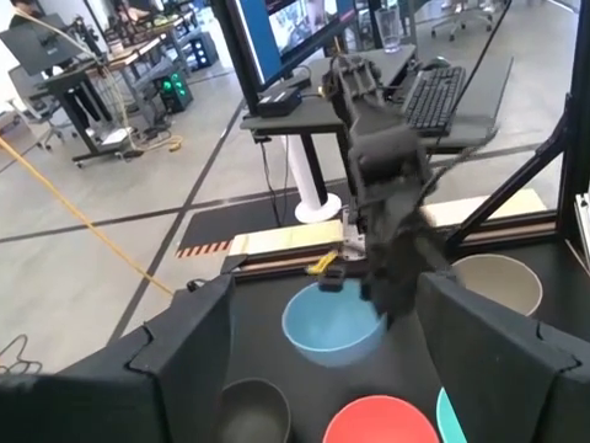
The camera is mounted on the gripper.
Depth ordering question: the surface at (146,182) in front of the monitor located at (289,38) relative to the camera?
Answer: No.
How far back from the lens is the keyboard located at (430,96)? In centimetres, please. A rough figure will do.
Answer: Close to 128 centimetres.
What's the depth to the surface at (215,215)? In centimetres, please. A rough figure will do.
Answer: It's roughly 300 centimetres from the lens.
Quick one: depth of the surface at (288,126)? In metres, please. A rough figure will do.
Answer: The surface at (288,126) sits about 1.30 metres away.
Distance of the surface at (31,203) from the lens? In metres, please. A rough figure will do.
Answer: The camera is 4.13 metres from the surface at (31,203).
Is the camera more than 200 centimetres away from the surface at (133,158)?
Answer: Yes.
